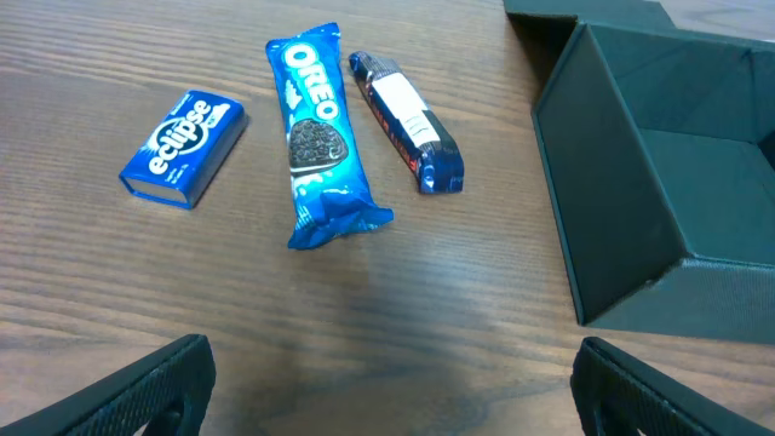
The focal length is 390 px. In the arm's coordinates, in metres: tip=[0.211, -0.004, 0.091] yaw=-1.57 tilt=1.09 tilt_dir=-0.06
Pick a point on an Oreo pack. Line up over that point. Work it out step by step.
Oreo pack: pixel (337, 211)
Going straight down, the gripper lands at: (360, 424)
Gap right in the image ~ -0.018 m
Gap up in the image ~ 0.094 m
Image right, in the arm's axes = (cos(yaw), sin(yaw)) = (cos(-1.57), sin(-1.57)) = (0.001, -1.000)
Image up, in the arm's axes = (-sin(yaw), cos(yaw)) = (1.000, 0.001)
Move = gap right * image right + gap up * image up = -0.018 * (0.001, -1.000) + 0.094 * (1.000, 0.001) = (0.094, 0.018) m
Target = tip + move = (0.211, -0.004) + (0.094, 0.018) = (0.305, 0.014) m
Length of the move = sqrt(0.094**2 + 0.018**2) = 0.096 m
Lined up before moving (within 0.02 m)? 0.096 >= 0.02, so no
